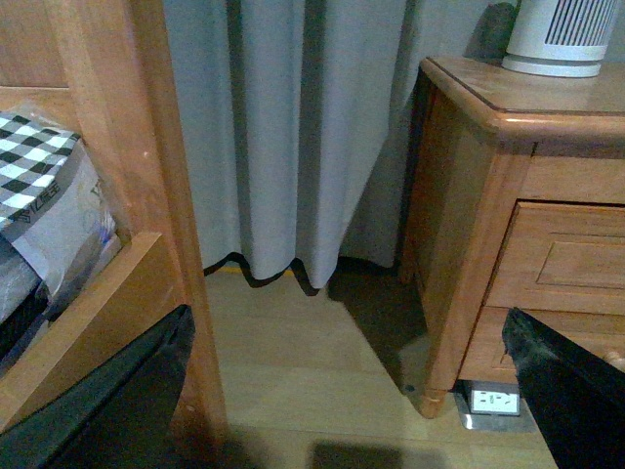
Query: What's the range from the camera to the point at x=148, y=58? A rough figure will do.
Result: About 30 cm from the camera.
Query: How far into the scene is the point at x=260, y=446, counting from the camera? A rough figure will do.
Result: Estimated at 61 cm.
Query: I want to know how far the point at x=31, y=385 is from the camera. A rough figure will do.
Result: I'd estimate 22 cm.
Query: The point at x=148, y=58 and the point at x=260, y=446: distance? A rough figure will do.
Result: 56 cm
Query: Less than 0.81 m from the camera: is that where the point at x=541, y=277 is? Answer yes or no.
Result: Yes.
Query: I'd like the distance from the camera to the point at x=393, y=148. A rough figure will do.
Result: 78 cm, roughly.
